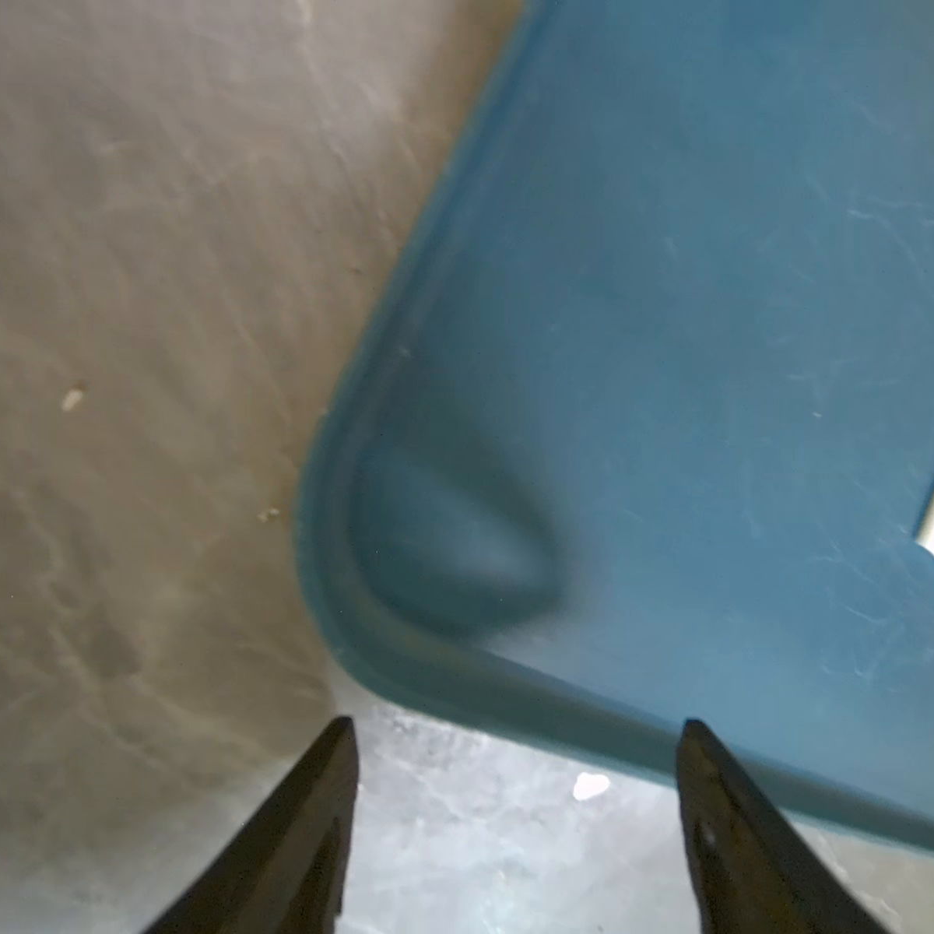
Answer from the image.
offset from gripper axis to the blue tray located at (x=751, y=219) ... 57 mm right, 78 mm up.
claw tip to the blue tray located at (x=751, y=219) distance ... 120 mm.
